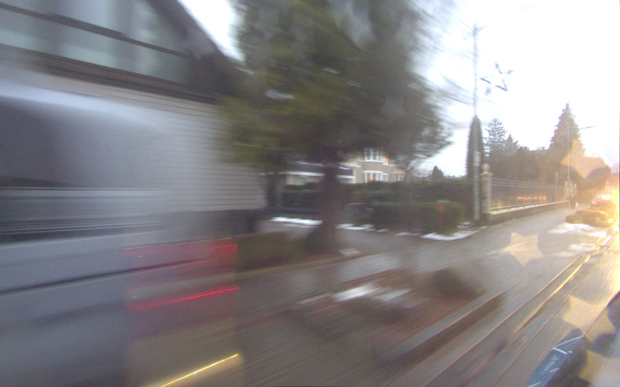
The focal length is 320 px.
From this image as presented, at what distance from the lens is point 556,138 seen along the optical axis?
54080 mm

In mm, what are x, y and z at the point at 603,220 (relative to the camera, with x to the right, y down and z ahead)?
(12945, 1284, 13965)

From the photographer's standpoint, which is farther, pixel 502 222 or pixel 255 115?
pixel 502 222

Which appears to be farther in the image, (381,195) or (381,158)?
(381,195)

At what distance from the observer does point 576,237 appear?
10572mm

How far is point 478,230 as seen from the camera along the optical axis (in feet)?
38.8

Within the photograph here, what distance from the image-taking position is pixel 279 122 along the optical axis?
5246 millimetres

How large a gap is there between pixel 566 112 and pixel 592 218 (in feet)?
169

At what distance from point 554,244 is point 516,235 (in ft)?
5.06

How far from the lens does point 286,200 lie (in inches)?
764

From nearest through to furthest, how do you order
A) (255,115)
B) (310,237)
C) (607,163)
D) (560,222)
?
(255,115) → (310,237) → (560,222) → (607,163)

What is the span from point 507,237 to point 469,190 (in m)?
4.08

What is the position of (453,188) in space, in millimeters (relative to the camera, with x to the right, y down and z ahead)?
(6610, -51, 14365)

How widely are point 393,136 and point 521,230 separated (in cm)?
955

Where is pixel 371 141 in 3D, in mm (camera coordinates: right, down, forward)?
(1178, -832, 5735)

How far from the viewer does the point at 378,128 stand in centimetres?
536

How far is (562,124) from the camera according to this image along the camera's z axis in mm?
53802

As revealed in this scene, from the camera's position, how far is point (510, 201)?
1642 cm

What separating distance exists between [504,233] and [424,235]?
9.69 ft

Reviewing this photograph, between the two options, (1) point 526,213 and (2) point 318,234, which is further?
(1) point 526,213

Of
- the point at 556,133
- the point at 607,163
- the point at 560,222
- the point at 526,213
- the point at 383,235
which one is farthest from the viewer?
the point at 556,133

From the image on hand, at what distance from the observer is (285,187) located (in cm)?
2053

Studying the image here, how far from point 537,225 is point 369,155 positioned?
10113 millimetres
